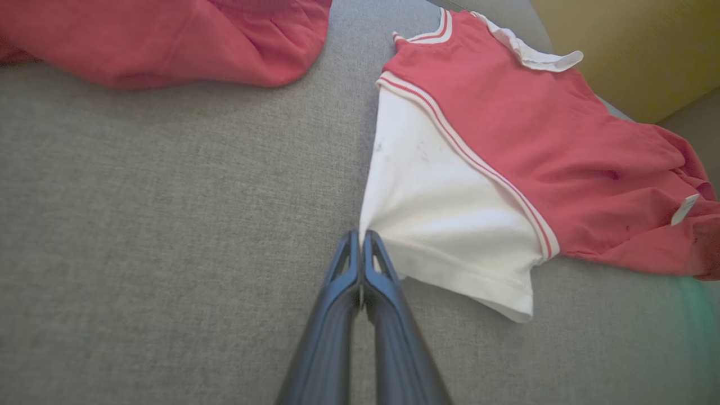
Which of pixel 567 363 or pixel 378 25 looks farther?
pixel 378 25

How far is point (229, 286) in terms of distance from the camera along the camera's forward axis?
0.112 meters

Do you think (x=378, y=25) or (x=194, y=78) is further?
(x=378, y=25)

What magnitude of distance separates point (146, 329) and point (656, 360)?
345 millimetres

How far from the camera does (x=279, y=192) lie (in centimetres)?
13.4

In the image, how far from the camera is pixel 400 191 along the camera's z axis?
13.4 cm

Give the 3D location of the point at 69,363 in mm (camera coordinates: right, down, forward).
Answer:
(-99, 51, 87)

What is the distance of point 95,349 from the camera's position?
3.58 inches

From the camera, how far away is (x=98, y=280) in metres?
0.097

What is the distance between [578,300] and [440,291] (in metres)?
0.117

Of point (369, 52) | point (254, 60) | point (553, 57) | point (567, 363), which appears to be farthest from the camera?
point (553, 57)

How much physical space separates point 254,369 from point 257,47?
15.7 cm

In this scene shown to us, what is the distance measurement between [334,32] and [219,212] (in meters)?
0.164

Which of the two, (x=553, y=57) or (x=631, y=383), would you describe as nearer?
(x=631, y=383)

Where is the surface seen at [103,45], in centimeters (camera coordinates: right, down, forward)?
(-10.9, -7.1, 10.9)

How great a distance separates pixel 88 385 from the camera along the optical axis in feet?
0.286

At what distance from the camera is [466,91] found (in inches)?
8.58

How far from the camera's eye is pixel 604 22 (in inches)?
21.68

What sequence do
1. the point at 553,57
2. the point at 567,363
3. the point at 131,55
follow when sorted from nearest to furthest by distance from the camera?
the point at 131,55 → the point at 567,363 → the point at 553,57

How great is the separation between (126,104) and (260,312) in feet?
0.374

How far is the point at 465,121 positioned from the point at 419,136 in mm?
64

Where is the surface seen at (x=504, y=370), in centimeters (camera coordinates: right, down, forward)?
(8.0, 8.7, 14.9)

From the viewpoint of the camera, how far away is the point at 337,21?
0.212 metres
